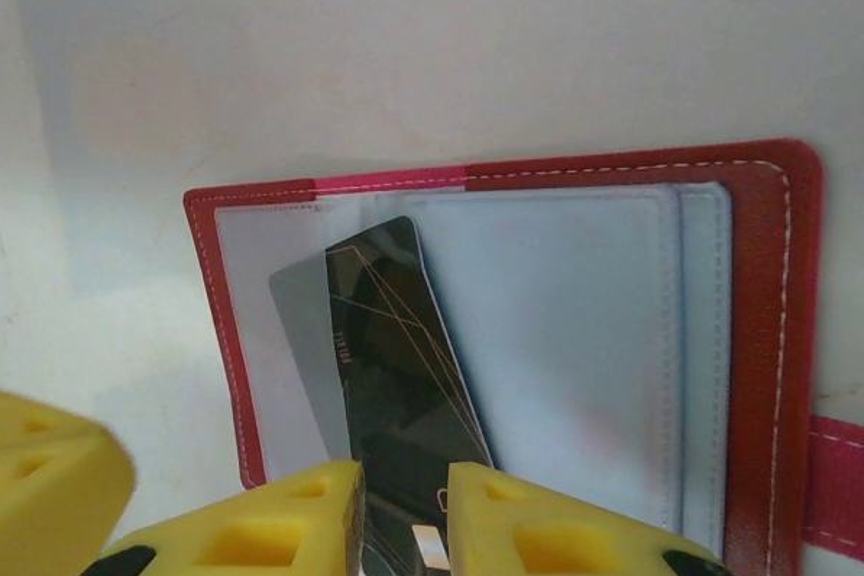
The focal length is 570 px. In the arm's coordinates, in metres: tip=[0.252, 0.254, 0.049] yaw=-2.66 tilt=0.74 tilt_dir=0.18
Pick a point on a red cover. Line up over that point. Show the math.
Red cover: pixel (772, 178)
Where the gripper would land: (516, 410)
Gap right in the image ≈ 0.039 m
Gap up in the image ≈ 0.051 m
Image right, in the arm's axes = (cos(yaw), sin(yaw)) = (cos(-2.66), sin(-2.66)) = (-0.886, -0.463)
Image up, in the arm's axes = (-sin(yaw), cos(yaw)) = (0.463, -0.886)
Move = gap right · image right + gap up · image up = 0.039 · (-0.886, -0.463) + 0.051 · (0.463, -0.886) = (-0.011, -0.063) m
New position = tip + move = (0.252, 0.254) + (-0.011, -0.063) = (0.241, 0.191) m
Distance to move = √((-0.011)² + (-0.063)²) = 0.064 m
Lined up before moving (within 0.02 m)? 0.064 ≥ 0.02, so no
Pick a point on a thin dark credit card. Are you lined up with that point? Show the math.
Thin dark credit card: pixel (411, 421)
Where the gripper would land: (516, 410)
Gap right in the image ≈ -0.022 m
Gap up in the image ≈ -0.008 m
Image right, in the arm's axes = (cos(yaw), sin(yaw)) = (cos(-2.66), sin(-2.66)) = (-0.886, -0.463)
Image up, in the arm's axes = (-sin(yaw), cos(yaw)) = (0.463, -0.886)
Move = gap right · image right + gap up · image up = -0.022 · (-0.886, -0.463) + (-0.008) · (0.463, -0.886) = (0.016, 0.017) m
New position = tip + move = (0.252, 0.254) + (0.016, 0.017) = (0.268, 0.271) m
Distance to move = √(0.016² + 0.017²) = 0.023 m
Lined up (within 0.02 m)? 0.023 ≥ 0.02, so no
